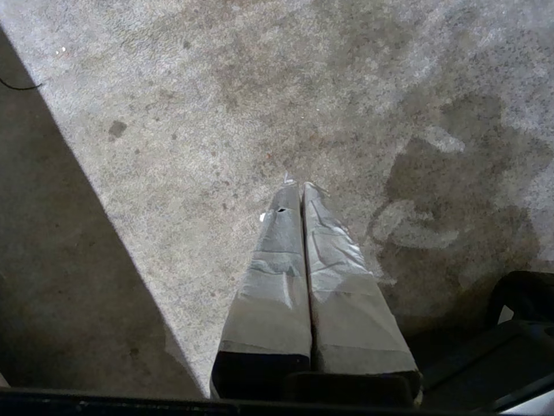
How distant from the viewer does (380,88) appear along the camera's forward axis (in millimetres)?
465

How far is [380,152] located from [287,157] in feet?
0.39

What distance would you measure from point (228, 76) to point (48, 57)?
0.753 feet

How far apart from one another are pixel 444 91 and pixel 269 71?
0.711 feet

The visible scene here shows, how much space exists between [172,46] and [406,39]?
0.933 feet

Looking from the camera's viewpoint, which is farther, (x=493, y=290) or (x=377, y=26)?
(x=493, y=290)

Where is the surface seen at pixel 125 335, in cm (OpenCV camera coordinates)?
(-22.5, 18.9, 53.9)

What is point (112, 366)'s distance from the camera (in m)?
0.55

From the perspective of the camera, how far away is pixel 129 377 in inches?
21.81

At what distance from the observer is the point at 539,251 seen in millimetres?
510

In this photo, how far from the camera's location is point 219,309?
1.742 ft

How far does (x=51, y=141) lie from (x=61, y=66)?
0.10 m

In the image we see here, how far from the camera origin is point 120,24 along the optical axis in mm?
450

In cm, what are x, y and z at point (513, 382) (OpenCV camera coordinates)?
(18.5, 13.7, 29.3)

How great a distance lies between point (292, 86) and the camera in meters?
0.47

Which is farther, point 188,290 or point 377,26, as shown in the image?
point 188,290

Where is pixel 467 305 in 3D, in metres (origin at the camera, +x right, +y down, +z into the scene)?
(0.268, 0.137, 0.529)

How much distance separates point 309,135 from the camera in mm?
478

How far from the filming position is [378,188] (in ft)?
1.61

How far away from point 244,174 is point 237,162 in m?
0.02
